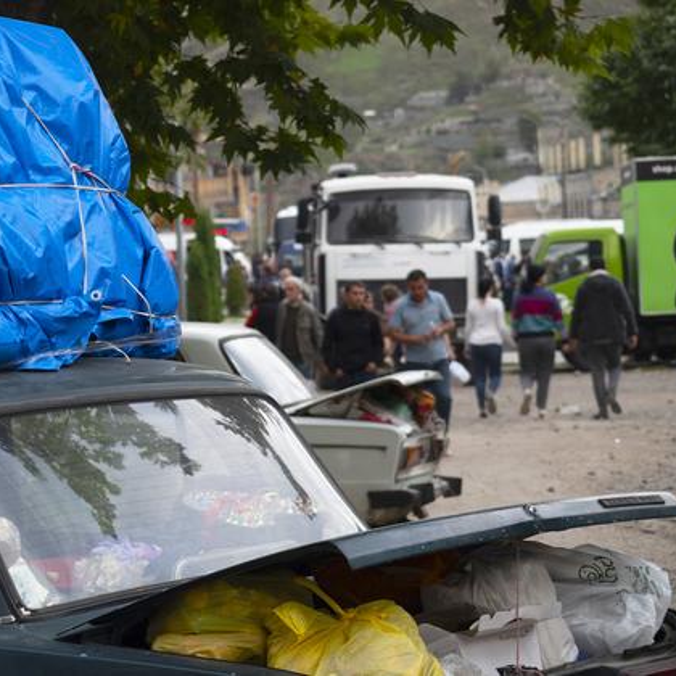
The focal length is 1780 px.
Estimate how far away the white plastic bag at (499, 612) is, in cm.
426.6
